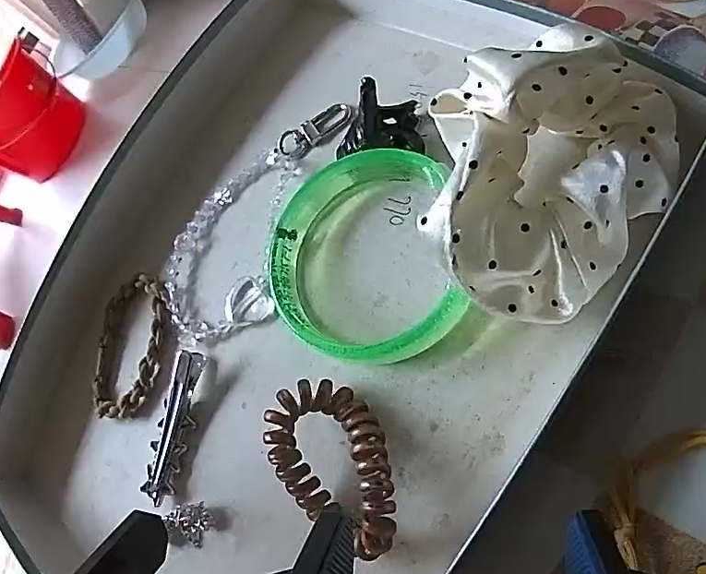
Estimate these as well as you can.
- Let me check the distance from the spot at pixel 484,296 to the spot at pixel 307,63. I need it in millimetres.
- Around 149 millimetres.
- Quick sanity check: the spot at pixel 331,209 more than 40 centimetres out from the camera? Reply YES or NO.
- NO
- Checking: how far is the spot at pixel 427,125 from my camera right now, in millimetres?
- Somewhere near 211 millimetres.
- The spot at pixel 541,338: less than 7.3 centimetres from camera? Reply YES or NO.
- NO
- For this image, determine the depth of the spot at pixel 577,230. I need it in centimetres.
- 15.7 centimetres, roughly.
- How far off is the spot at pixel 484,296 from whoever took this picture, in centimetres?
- Maybe 16.3 centimetres.
